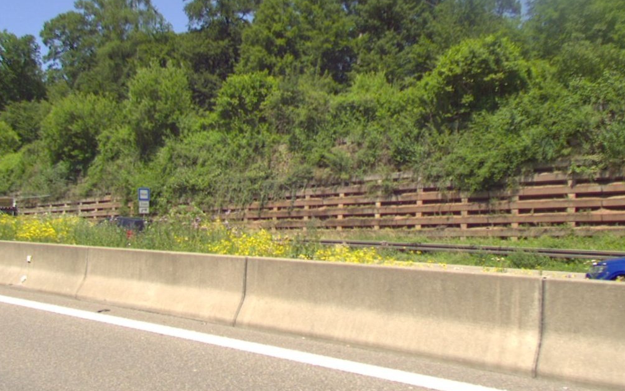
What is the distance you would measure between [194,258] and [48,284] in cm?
354

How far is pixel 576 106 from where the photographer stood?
93.3 feet

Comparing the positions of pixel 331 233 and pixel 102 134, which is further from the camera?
pixel 102 134

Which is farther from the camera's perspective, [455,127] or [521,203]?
[455,127]

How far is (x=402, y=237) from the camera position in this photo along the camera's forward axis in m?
28.2

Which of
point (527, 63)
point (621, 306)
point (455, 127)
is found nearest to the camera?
point (621, 306)

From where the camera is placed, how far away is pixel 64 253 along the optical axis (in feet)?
33.0

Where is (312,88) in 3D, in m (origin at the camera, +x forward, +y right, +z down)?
(37.63, -0.05, -6.27)

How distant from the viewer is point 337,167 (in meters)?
35.3

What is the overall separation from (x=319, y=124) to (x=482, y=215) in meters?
11.6

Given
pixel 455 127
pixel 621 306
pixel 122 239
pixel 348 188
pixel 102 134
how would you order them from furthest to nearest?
pixel 102 134, pixel 348 188, pixel 455 127, pixel 122 239, pixel 621 306

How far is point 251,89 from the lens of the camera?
40498 mm

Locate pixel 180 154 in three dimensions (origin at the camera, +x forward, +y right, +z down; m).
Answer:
(44.25, -9.57, -2.89)

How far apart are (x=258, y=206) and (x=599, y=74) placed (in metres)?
19.6

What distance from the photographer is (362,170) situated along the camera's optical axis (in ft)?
113

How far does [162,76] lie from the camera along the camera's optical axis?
47.2 metres

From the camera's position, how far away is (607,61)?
94.1 ft

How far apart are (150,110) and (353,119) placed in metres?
17.2

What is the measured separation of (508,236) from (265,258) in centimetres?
2255

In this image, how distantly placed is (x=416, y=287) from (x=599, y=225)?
77.5 ft

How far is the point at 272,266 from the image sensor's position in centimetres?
729

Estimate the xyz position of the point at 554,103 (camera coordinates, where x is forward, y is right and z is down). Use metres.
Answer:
(28.95, 10.83, -4.03)

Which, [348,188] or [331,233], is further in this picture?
[348,188]
